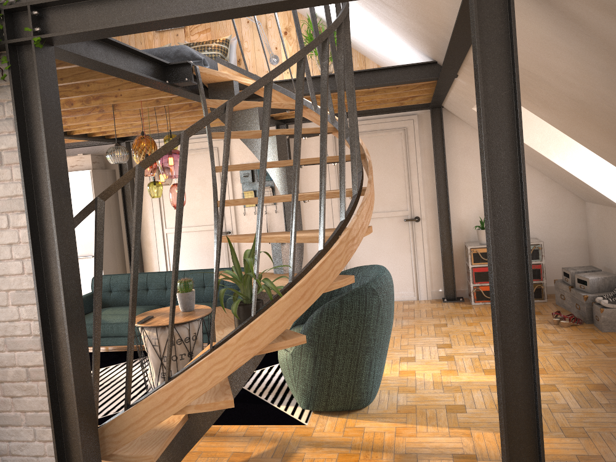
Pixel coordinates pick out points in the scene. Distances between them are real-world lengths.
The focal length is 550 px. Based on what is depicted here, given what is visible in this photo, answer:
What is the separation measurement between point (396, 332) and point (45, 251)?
3.93 meters

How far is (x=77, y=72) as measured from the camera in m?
3.30

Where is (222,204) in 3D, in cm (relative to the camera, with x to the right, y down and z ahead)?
(-41, -12, 258)

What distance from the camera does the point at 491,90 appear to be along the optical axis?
1.99 m

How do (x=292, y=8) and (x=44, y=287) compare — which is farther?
(x=44, y=287)

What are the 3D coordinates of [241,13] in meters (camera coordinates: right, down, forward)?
(-0.27, -0.87, 2.16)

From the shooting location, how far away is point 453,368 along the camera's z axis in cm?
452

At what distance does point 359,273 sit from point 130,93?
227cm

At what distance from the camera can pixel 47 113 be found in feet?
7.59

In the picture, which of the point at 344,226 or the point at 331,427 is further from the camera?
the point at 331,427

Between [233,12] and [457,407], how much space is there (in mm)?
2985

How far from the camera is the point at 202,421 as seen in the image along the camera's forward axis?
3.09 m

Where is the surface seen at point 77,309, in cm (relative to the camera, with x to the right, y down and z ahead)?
(-103, 35, 245)

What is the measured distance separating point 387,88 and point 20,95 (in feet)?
11.3

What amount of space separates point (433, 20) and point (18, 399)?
3.02 metres

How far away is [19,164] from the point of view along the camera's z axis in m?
2.44

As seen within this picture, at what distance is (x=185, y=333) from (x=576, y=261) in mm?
4702

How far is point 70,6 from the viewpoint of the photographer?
89.1 inches

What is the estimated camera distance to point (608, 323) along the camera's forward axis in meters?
5.05

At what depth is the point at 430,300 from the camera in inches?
268

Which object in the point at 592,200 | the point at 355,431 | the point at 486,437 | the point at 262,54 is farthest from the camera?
the point at 262,54

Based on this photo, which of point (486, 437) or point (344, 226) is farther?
point (486, 437)

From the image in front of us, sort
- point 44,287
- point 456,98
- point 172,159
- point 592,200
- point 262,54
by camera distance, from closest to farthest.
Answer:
point 44,287, point 172,159, point 456,98, point 592,200, point 262,54
